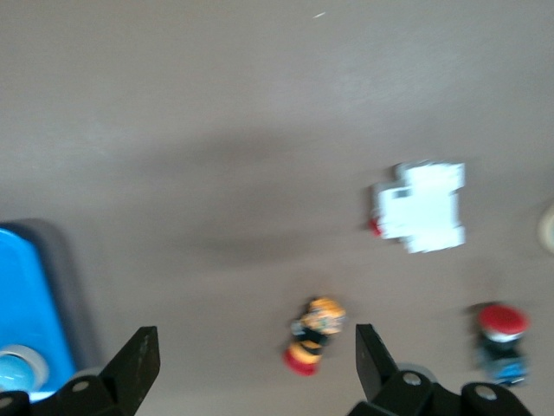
Trimming the image from the top edge downward, which of the orange button at (313, 342) or the white breaker at (419, 208) stays visible longer?
The orange button.
After rotating the photo 90 degrees counterclockwise, is the orange button at (313, 342) lower or higher than the white breaker at (419, 208)?
Lower.
Would sliding the orange button at (313, 342) leftward in the image start closing the horizontal gap to the white breaker at (419, 208)?
No.
Sliding a ruler held flat across the picture from its top edge downward, which of the white breaker at (419, 208) or the orange button at (313, 342) does the ruler reach first?
The white breaker.
Should a rope on the tray at (27, 294) be pulled rightwards to centre it in the frame?
Yes.
